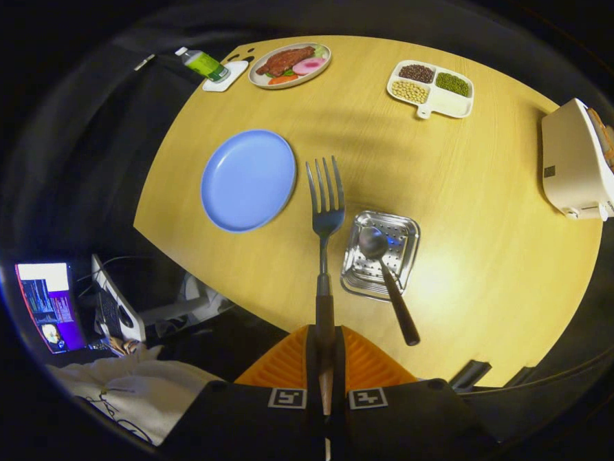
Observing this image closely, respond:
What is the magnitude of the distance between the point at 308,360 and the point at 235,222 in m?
0.341

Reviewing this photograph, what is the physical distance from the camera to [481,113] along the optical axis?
25.1cm

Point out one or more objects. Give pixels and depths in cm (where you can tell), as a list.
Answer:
- bare blue plate [248, 179]: 39.5 cm
- white sleeve [130, 390]
- spoon [387, 274]
- green bottle [204, 65]
- metal fork [326, 206]
- metal cutlery holder [401, 228]

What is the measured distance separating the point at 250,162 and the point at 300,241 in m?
0.194

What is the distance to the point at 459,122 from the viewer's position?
269mm

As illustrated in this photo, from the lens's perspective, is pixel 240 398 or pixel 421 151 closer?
pixel 240 398

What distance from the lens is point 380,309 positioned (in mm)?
298

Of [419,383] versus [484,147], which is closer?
[419,383]

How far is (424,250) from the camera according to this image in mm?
284

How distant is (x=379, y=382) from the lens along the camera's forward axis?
6.9 centimetres

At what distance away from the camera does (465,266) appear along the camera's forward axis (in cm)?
25.9

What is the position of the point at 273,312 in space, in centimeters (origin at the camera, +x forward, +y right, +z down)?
(36.3, -6.0, 16.1)

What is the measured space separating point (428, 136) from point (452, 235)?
18.3 centimetres

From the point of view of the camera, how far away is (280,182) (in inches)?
14.57

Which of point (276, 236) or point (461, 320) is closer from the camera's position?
point (461, 320)

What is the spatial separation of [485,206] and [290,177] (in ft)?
1.024

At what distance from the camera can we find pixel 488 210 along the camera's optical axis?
25.1 centimetres

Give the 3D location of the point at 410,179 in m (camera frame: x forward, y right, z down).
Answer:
(0.300, 0.151, -0.089)
